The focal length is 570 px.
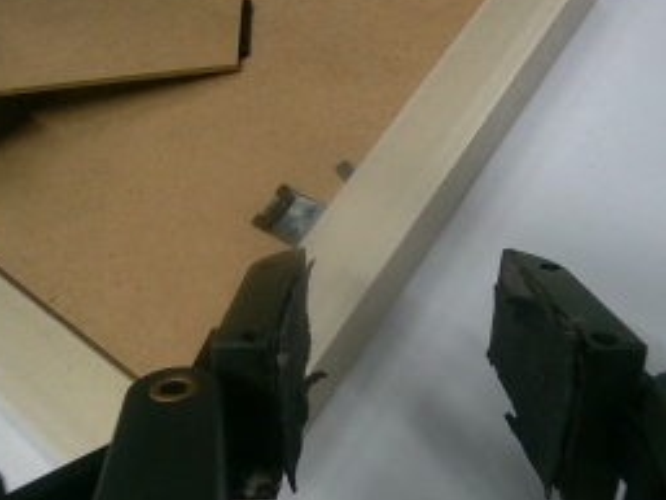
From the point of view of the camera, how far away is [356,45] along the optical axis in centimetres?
17.9

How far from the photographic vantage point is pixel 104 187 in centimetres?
17.4

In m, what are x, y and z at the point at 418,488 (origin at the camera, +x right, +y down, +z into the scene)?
(0.019, 0.053, 0.124)

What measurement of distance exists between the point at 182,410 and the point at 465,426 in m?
0.082

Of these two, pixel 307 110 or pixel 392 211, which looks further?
pixel 307 110

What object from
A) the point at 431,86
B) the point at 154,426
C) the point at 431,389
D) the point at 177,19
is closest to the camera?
the point at 154,426

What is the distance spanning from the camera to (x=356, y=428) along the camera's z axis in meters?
0.134

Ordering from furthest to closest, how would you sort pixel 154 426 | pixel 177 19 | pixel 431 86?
pixel 177 19
pixel 431 86
pixel 154 426

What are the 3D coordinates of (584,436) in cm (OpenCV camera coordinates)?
(3.3, 2.4, 7.2)

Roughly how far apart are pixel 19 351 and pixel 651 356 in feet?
0.511

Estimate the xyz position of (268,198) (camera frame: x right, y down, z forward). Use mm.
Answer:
(-18, -14, 155)

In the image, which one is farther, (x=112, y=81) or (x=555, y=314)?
(x=112, y=81)

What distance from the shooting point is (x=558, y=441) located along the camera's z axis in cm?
7.4

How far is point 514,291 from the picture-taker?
0.091 m

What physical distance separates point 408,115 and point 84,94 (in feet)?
0.382

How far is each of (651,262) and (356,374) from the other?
7.8cm

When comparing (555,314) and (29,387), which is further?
(29,387)

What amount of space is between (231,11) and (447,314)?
126 mm

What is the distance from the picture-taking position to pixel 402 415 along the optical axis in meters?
0.132

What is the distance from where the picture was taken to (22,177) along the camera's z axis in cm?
18.6

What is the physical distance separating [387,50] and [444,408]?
0.108 meters

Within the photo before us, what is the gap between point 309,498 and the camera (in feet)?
0.420

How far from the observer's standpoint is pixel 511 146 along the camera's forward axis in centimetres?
16.4
